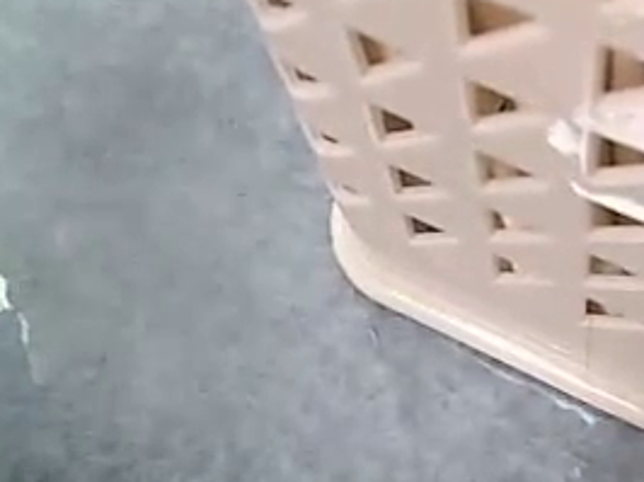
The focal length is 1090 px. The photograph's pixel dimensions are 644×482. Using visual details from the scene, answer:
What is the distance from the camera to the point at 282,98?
228 millimetres

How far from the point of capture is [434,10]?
115mm

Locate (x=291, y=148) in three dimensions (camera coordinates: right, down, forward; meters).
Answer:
(-0.006, -0.018, 0.223)

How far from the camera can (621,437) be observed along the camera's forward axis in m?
0.185

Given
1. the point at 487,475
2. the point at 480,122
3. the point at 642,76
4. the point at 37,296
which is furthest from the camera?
the point at 37,296

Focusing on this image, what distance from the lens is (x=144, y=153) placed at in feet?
0.748

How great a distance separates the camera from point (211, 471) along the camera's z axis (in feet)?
0.644

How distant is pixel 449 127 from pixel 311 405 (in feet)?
0.259

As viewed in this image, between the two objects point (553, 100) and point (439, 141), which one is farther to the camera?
point (439, 141)

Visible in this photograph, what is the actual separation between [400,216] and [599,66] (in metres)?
0.068

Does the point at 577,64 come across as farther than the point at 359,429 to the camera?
No

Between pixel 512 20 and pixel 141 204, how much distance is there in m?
0.128

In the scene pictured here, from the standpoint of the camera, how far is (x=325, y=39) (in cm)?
13.4

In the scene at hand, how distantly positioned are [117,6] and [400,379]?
0.341ft

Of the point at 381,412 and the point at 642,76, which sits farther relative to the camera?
the point at 381,412

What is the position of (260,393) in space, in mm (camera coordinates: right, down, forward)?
(-11, 28, 201)

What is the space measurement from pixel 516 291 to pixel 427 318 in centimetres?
3.0

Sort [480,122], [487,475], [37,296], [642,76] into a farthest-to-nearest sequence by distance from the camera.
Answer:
[37,296]
[487,475]
[480,122]
[642,76]

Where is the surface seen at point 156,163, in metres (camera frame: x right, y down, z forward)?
(-0.032, -0.015, 0.227)

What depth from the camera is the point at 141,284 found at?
0.215 metres

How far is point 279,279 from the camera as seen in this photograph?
0.210 metres

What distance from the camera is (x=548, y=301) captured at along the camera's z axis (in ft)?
0.547

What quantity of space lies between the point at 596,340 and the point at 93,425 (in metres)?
0.093
